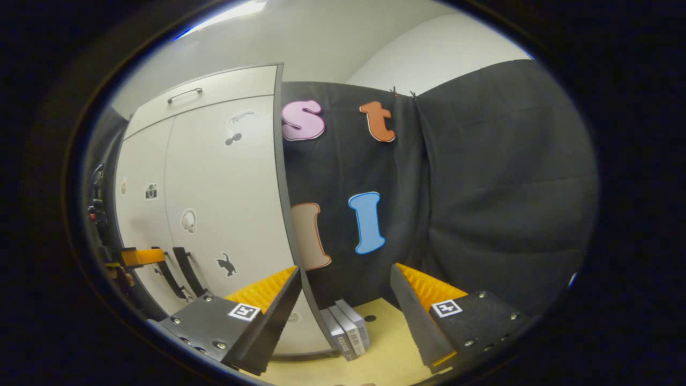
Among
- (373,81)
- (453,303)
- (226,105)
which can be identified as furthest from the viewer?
(373,81)

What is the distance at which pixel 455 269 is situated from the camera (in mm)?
613

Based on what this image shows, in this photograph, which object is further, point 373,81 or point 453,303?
point 373,81

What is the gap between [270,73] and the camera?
0.943 feet

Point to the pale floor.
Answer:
(386, 343)

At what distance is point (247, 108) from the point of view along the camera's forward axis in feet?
0.864

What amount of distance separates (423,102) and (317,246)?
3.279 ft

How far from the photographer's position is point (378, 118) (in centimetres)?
74.1

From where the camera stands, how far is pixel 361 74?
5.748ft

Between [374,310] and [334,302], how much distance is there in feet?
0.649

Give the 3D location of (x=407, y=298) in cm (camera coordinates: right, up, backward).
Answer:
(4.4, -8.2, -9.6)

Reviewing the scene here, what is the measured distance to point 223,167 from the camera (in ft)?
0.795

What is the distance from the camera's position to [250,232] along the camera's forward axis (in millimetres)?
256

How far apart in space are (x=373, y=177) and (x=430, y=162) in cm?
31.7

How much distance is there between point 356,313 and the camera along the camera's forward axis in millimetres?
394

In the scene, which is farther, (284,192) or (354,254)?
(354,254)

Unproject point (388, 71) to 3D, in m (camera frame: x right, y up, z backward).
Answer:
(0.455, 1.484, -1.310)

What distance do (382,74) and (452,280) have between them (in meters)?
2.104
